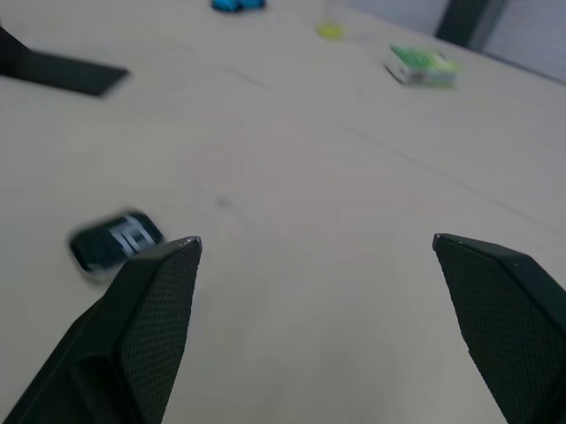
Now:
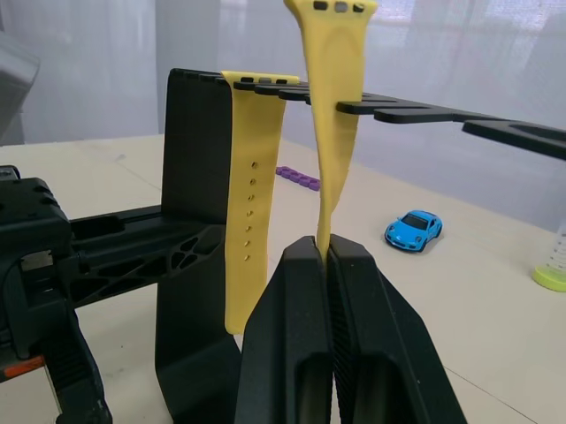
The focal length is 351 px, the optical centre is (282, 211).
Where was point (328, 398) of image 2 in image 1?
on the gripper
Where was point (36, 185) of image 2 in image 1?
out of view
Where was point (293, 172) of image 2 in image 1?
out of view
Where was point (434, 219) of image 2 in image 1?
out of view
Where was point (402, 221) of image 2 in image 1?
out of view
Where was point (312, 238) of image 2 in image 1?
out of view
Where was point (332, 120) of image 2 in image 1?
out of view
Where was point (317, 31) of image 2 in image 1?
out of view
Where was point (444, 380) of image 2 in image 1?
on the gripper
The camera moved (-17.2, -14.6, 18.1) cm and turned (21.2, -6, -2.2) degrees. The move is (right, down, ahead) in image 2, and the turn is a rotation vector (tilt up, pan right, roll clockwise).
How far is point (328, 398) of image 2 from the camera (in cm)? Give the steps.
In image 1: it moves with the camera, so can't triangulate
Estimated depth: about 6.1 cm
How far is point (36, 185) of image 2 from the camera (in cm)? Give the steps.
In image 1: out of view, so can't triangulate
Estimated depth: about 12.5 cm
